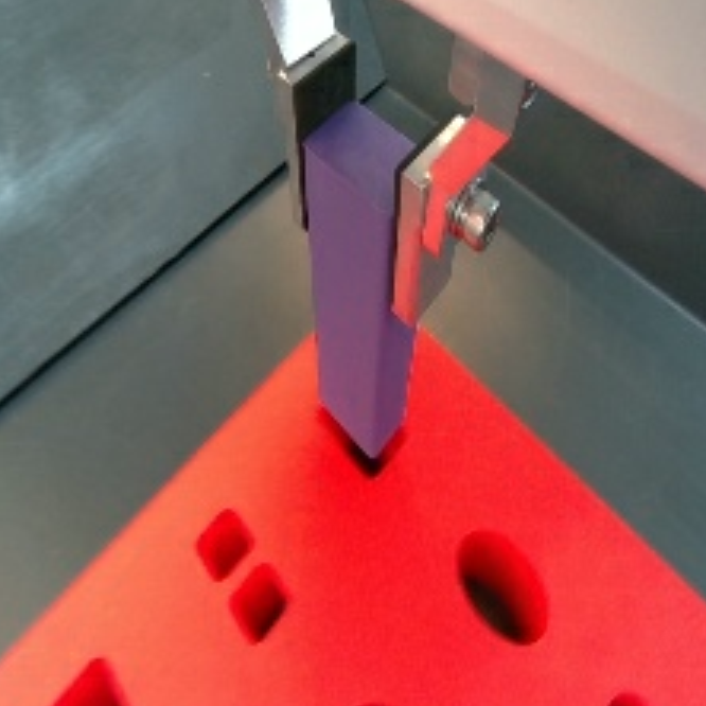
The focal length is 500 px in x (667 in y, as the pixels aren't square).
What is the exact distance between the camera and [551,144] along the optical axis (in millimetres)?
319

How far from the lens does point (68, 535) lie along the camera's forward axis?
0.261 meters

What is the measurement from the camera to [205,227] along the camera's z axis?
1.131 feet

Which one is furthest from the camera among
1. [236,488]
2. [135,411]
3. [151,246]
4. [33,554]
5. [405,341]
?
[151,246]

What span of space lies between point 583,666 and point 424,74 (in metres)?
0.310

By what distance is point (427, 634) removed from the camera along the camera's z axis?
18.4 cm

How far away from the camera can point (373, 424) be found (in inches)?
7.36

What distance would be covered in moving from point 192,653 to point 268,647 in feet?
0.096

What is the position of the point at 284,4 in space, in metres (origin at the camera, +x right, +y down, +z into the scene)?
(-0.016, -0.062, 0.116)

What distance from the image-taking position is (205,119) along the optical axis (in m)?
0.345

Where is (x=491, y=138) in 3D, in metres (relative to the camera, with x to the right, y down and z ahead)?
(0.030, -0.034, 0.106)

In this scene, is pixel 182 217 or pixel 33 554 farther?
pixel 182 217

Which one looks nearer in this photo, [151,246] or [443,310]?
[443,310]

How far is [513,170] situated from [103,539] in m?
0.310

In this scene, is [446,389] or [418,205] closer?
[418,205]

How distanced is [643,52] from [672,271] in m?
0.273

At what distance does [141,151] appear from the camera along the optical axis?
12.93 inches

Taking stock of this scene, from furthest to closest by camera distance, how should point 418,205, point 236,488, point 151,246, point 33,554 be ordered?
1. point 151,246
2. point 33,554
3. point 236,488
4. point 418,205

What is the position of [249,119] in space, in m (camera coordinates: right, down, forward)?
(-0.075, -0.128, 0.357)

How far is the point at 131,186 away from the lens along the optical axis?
326mm

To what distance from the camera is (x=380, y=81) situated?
40.0cm

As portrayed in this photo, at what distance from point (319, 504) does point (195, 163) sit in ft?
0.724

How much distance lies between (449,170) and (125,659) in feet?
0.585
